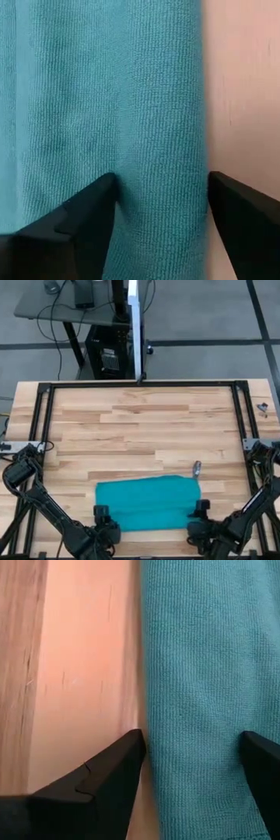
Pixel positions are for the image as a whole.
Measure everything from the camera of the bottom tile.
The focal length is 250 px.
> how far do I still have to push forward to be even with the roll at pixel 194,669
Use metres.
0.011
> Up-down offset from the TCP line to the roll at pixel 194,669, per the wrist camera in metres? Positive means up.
+0.030
